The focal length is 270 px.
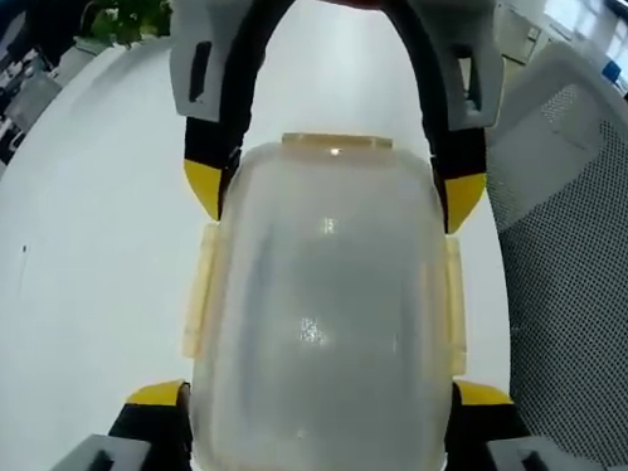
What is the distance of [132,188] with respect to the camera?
9.23 inches

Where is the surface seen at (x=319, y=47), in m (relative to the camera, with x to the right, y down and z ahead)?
(0.002, -0.302, 0.349)

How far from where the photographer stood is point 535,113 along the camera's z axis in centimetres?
17.9

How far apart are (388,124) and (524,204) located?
160mm

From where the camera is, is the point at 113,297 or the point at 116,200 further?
the point at 116,200

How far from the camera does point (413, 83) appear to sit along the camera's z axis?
294 mm

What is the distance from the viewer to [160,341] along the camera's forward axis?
16.4cm

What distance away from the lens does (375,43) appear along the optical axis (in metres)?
0.36

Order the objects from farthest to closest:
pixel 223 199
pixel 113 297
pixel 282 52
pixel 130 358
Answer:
1. pixel 282 52
2. pixel 113 297
3. pixel 130 358
4. pixel 223 199

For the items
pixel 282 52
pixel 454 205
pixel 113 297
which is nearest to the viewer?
pixel 454 205

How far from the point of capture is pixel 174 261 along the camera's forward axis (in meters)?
0.19

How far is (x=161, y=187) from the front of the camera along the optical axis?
0.23 m

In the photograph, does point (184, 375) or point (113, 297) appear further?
point (113, 297)

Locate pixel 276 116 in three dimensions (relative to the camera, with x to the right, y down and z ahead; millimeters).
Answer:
(-41, -127, 263)

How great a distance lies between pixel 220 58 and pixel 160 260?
171 millimetres

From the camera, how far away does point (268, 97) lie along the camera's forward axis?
28.2cm

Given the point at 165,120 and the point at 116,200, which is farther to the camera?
the point at 165,120

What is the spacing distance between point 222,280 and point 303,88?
0.830 feet

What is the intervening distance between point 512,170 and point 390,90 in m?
0.17

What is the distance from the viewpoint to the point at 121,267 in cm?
19.3

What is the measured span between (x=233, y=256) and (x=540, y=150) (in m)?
0.28

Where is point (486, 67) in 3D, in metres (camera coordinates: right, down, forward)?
(0.059, -0.062, 0.065)

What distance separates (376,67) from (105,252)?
397mm
